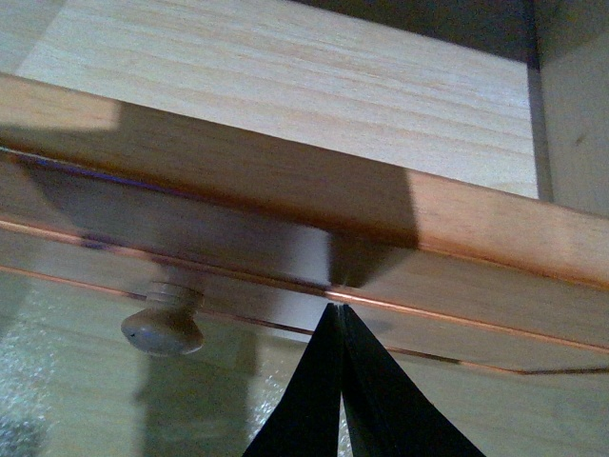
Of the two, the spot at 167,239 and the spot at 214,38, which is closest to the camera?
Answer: the spot at 167,239
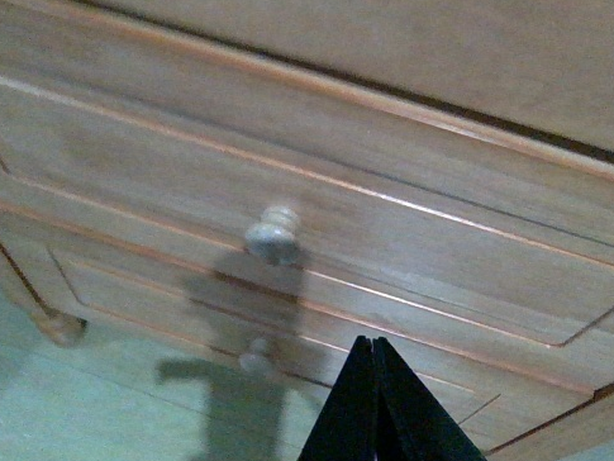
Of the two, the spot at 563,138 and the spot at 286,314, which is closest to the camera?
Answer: the spot at 563,138
